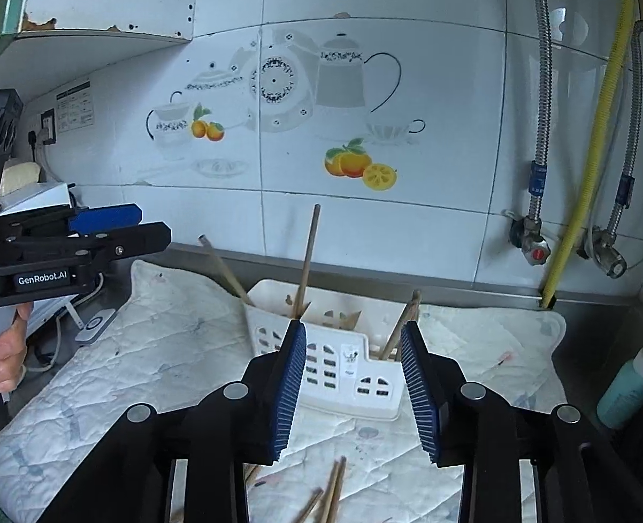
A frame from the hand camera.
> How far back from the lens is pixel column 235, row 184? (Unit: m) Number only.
0.491
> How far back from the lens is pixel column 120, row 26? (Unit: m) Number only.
0.266
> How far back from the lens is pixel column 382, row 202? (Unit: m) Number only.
0.441
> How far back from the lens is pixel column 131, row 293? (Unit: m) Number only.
0.612
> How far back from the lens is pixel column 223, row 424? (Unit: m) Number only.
0.068
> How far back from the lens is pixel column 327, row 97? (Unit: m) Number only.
0.396
